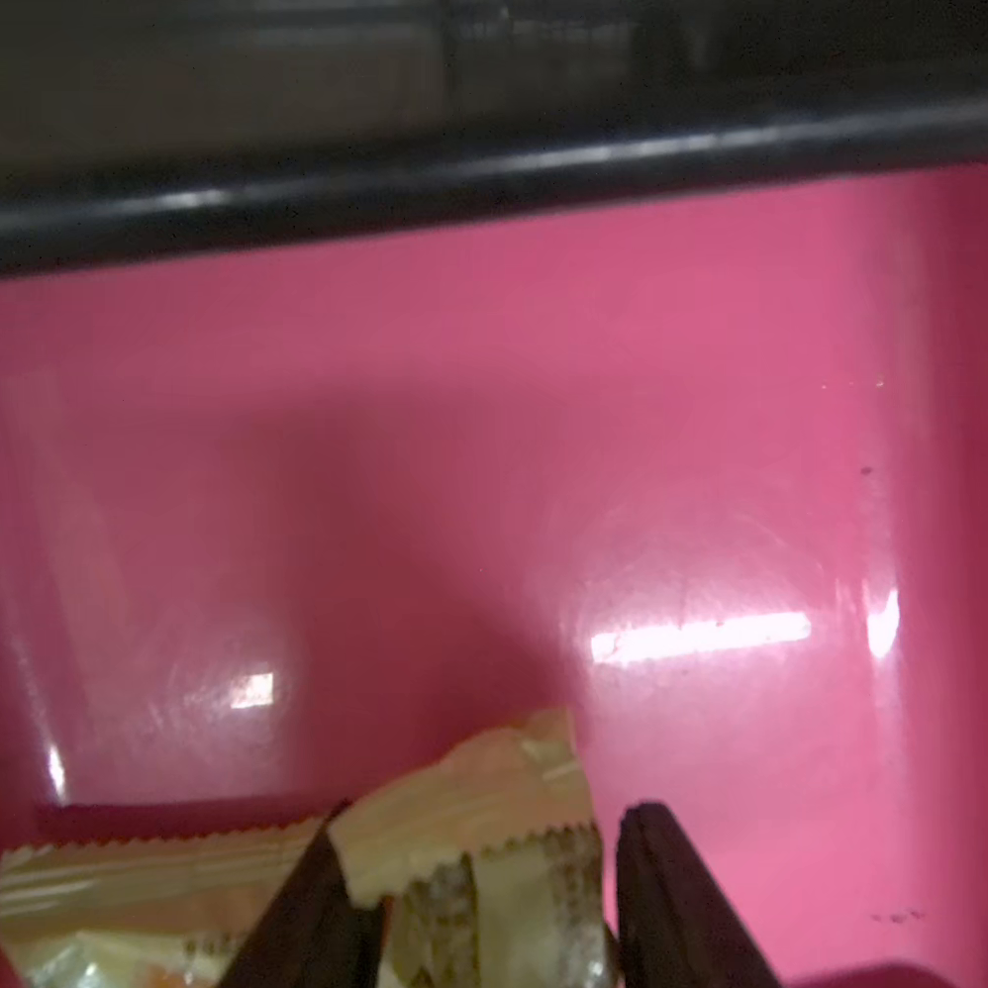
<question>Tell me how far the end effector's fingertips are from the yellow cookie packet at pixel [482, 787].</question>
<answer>1.4 cm</answer>
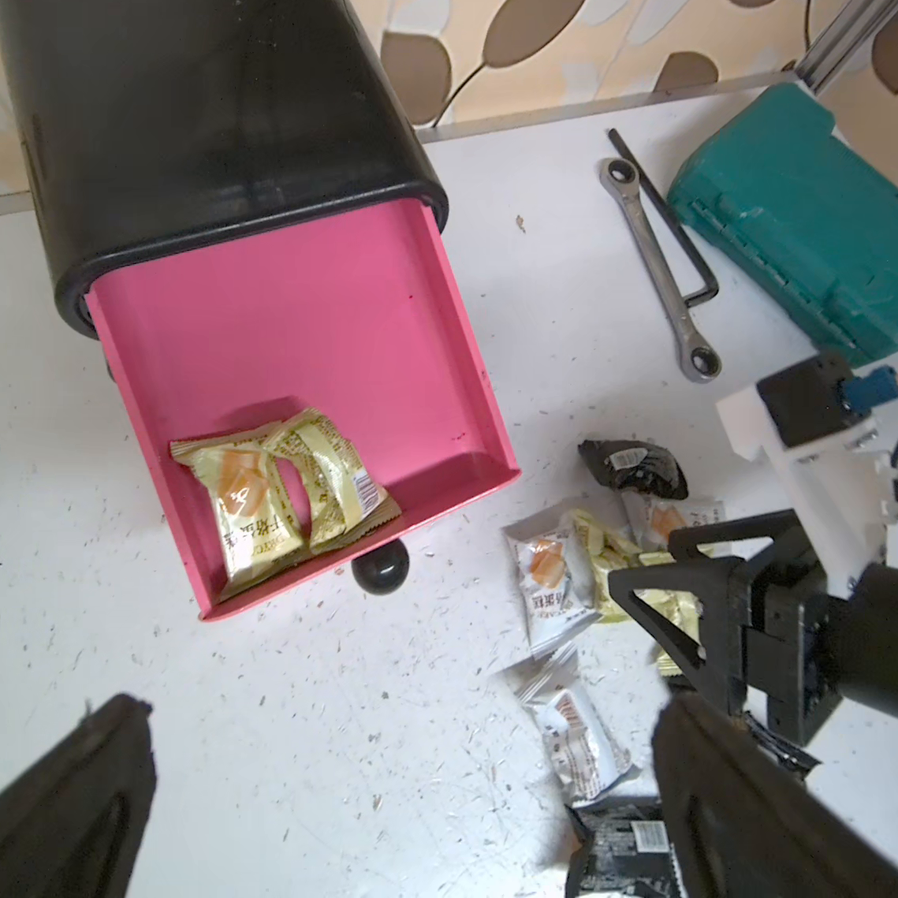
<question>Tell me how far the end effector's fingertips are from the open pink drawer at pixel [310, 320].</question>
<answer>22.9 cm</answer>
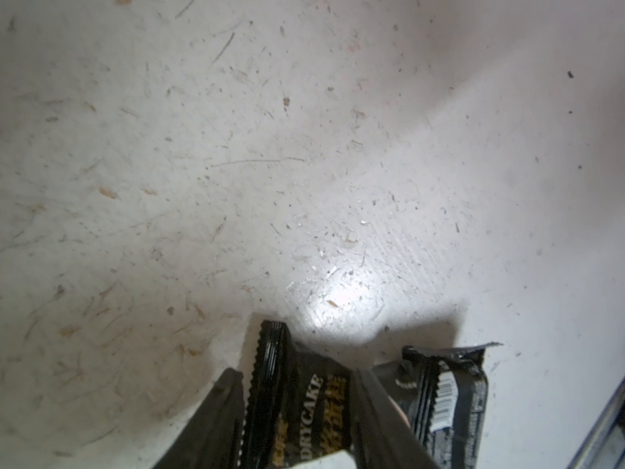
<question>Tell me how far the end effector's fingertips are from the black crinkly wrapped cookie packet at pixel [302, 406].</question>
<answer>1.1 cm</answer>
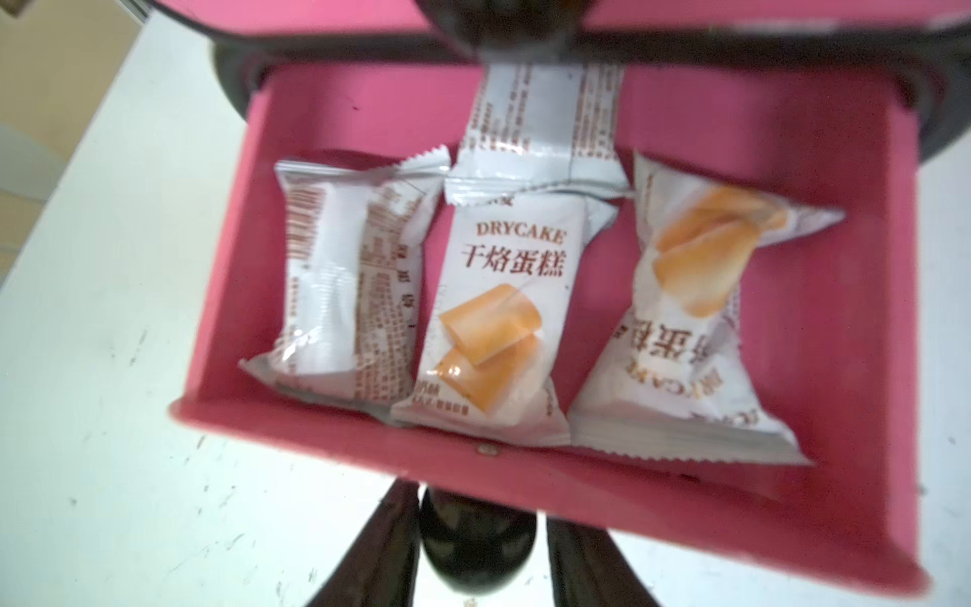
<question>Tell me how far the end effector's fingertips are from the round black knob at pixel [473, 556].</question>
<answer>2.2 cm</answer>
